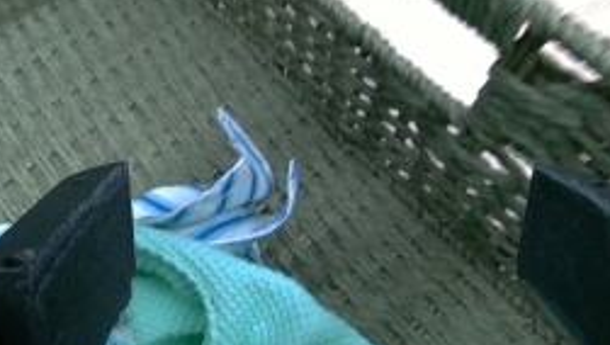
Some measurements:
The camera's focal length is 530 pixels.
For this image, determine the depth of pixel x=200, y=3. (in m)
Somewhere near 0.262m.
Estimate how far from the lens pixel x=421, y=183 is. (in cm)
The depth is 20.1cm.
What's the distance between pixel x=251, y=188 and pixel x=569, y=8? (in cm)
Around 19.9cm, point to point.
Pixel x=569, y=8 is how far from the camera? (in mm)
Approximately 275mm.
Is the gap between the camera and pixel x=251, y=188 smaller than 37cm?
Yes.
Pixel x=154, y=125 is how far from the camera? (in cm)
About 22.9cm from the camera.
